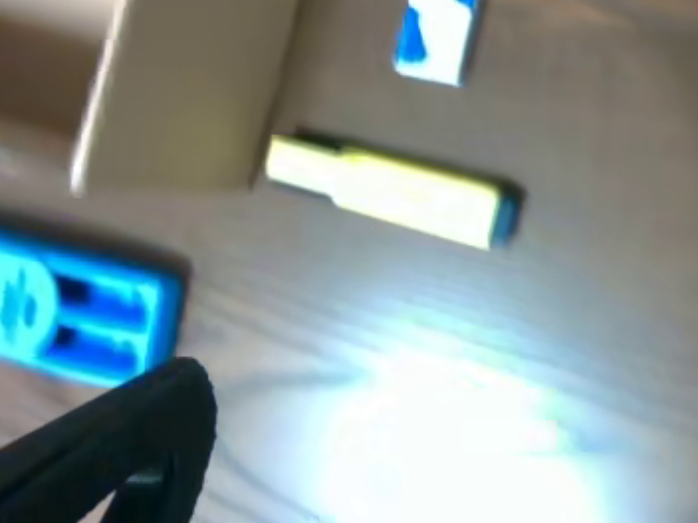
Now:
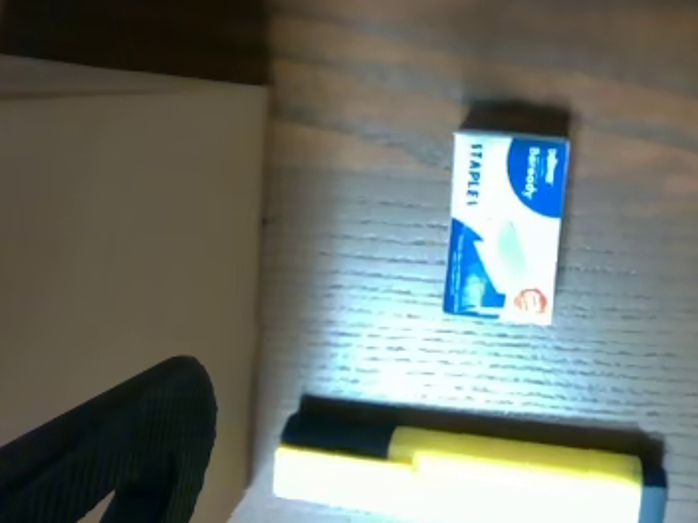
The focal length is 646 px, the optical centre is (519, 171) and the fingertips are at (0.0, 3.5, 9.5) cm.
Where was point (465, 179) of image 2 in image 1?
out of view
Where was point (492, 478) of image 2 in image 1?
[402, 180]
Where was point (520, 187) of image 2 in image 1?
out of view
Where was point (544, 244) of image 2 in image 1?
[459, 25]
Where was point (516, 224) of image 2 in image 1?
[445, 12]
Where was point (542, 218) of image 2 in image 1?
[461, 8]
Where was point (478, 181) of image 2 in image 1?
out of view
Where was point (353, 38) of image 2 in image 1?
out of view
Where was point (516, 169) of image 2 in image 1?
out of view
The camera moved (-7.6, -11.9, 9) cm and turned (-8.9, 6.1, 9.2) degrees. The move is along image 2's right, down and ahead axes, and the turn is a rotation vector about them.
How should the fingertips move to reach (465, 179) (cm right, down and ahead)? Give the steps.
Match in image 1: out of view, so can't triangulate
Estimated depth ≈ 17.3 cm
Right of the camera = (x − centre x) × depth ÷ focal length = (465 − 519) × 17.3 ÷ 646 = -1.4 cm
Down from the camera = (y − centre y) × depth ÷ focal length = (179 − 171) × 17.3 ÷ 646 = 0.2 cm
From the fingertips = (right, down, depth) − fingertips = (-1.4, 0.2, 17.3) − (0.0, 3.5, 9.5) = (-1.4, -3.3, 7.8) cm
Would closing now pinch that exact spot? no
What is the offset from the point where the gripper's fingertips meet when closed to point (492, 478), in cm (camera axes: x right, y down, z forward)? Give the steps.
Match in image 1: (402, 180)
Lens distortion: small
With the camera's turn undone = (402, 180) rotated by (8.9, -6.1, -9.2) degrees = (323, 103)
Shift in y = 103 − 478 = -375 px
Pixels from centre = 103 − 171 = -68 px
Depth = (focal length × move down − pixels from centre × move ahead) ÷ shift = (646 × (-11.9) − (-68) × 9) ÷ (-375) = (-7687.4 − (-612)) ÷ (-375) = -7075.4 ÷ (-375) = 18.9 cm
Right of the camera = (x − centre x) × depth ÷ focal length = (492 − 519) × 18.9 ÷ 646 = -0.8 cm
Down from the camera = (y − centre y) × depth ÷ focal length = (478 − 171) × 18.9 ÷ 646 = 9.0 cm
From the fingertips = (right, down, depth) − fingertips = (-0.8, 9.0, 18.9) − (0.0, 3.5, 9.5) = (-0.8, 5.5, 9.4) cm
Would closing now pinch that exact spot? no
